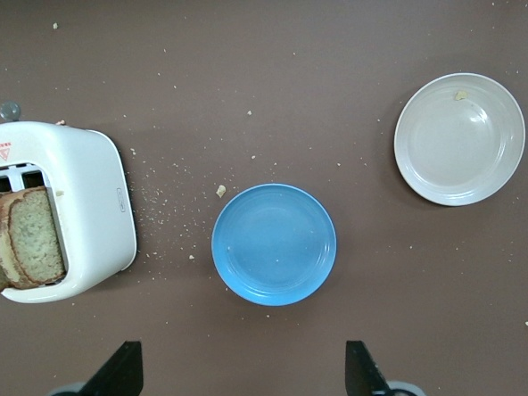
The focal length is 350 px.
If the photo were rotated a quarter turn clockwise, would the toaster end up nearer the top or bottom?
Top.
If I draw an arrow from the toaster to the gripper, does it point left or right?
Right.
